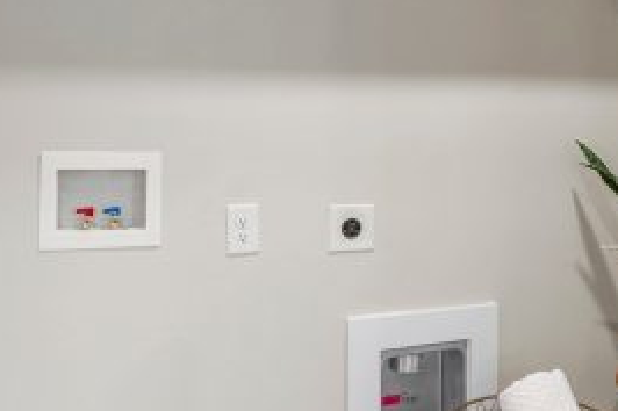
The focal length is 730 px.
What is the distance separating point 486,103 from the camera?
67.6 inches

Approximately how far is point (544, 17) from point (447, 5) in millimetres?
268

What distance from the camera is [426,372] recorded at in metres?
1.85

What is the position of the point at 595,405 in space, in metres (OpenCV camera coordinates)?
(0.75, 0.52, 1.89)

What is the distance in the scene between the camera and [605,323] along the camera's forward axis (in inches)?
73.4

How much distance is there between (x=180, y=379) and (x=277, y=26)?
77 cm

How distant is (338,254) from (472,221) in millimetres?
342

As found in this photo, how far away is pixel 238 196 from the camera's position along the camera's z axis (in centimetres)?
160

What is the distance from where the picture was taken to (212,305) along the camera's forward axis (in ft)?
5.32

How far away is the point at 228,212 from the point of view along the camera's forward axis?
160 centimetres

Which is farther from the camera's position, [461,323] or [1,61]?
[461,323]

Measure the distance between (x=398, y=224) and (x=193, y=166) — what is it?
0.48 meters

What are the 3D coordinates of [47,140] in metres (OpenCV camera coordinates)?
(-0.50, -0.13, 1.51)

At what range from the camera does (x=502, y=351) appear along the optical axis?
1799mm

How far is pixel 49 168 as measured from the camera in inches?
59.2

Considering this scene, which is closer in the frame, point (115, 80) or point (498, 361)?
point (115, 80)

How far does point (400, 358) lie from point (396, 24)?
0.80 meters

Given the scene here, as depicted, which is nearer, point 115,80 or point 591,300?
point 115,80

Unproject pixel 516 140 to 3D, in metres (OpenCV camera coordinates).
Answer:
(0.51, -0.16, 1.75)

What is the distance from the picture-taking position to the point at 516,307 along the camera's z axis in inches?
70.8

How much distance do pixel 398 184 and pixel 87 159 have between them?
0.66 metres
